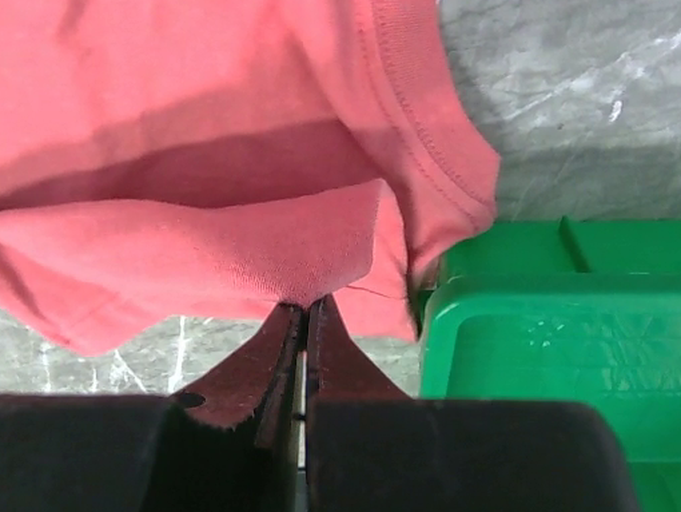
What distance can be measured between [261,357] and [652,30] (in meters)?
0.186

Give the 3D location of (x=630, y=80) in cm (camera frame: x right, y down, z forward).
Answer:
(11.2, -6.7, 20.0)

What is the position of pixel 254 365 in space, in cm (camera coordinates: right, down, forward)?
(-1.5, 1.9, 9.1)

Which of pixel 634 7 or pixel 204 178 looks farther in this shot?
pixel 204 178

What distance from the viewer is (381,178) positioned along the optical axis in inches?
8.55

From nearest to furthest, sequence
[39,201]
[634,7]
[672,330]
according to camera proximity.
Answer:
[634,7] < [39,201] < [672,330]

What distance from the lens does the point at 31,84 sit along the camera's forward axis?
202 millimetres

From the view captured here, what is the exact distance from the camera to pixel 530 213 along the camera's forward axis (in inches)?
9.58

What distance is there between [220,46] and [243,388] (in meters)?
0.150

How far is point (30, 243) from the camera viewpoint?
218mm

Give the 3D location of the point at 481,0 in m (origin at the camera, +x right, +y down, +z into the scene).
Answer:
(0.049, -0.090, 0.181)

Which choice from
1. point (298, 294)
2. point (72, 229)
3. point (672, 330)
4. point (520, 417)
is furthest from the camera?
point (672, 330)

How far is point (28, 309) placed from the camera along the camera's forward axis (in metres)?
0.244

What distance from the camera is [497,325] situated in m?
0.291

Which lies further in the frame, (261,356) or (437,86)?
(437,86)

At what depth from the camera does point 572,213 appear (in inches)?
9.57

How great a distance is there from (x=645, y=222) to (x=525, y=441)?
9.76 inches

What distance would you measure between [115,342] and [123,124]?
0.362 ft

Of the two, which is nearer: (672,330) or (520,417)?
(520,417)

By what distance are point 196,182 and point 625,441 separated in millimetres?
341

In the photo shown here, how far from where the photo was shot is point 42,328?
9.84 inches

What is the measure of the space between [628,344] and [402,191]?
17.9 cm

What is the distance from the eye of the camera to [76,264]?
213 mm
